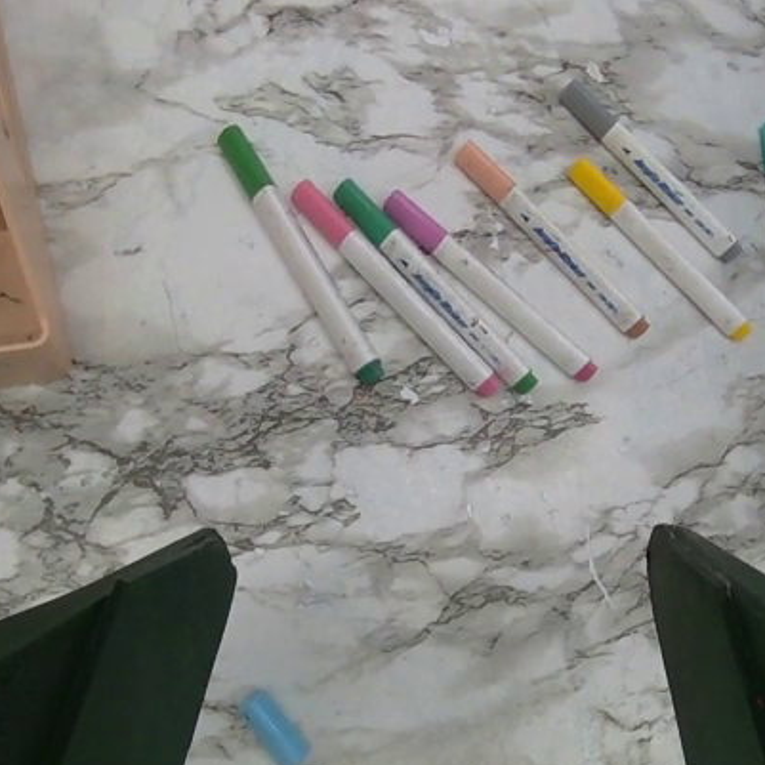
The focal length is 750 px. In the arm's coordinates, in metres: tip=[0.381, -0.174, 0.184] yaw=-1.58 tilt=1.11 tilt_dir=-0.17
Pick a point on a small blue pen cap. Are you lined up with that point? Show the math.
Small blue pen cap: pixel (279, 735)
Where the gripper would land if it went straight down: (326, 579)
Offset right in the picture ≈ -0.017 m
Offset up in the picture ≈ -0.058 m
Picture right, in the arm's axes = (cos(yaw), sin(yaw)) = (cos(-1.58), sin(-1.58)) = (-0.009, -1.000)
Picture up, in the arm's axes = (-sin(yaw), cos(yaw)) = (1.000, -0.009)
Move = offset right × picture right + offset up × picture up = -0.017 × (-0.009, -1.000) + (-0.058) × (1.000, -0.009) = (-0.058, 0.018) m
Goal = tip + move = (0.381, -0.174) + (-0.058, 0.018) = (0.323, -0.156) m
Length of the move = √((-0.058)² + 0.018²) = 0.061 m
Lined up (within 0.02 m)? 0.061 ≥ 0.02, so no
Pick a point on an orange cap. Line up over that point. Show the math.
Orange cap: pixel (474, 159)
Where the gripper would land if it went straight down: (326, 579)
Offset right in the picture ≈ 0.060 m
Offset up in the picture ≈ 0.193 m
Picture right, in the arm's axes = (cos(yaw), sin(yaw)) = (cos(-1.58), sin(-1.58)) = (-0.009, -1.000)
Picture up, in the arm's axes = (-sin(yaw), cos(yaw)) = (1.000, -0.009)
Move = offset right × picture right + offset up × picture up = 0.060 × (-0.009, -1.000) + 0.193 × (1.000, -0.009) = (0.192, -0.062) m
Goal = tip + move = (0.381, -0.174) + (0.192, -0.062) = (0.573, -0.236) m
Length of the move = √(0.192² + (-0.062)²) = 0.202 m
Lined up to begin with (within 0.02 m)? 0.202 ≥ 0.02, so no
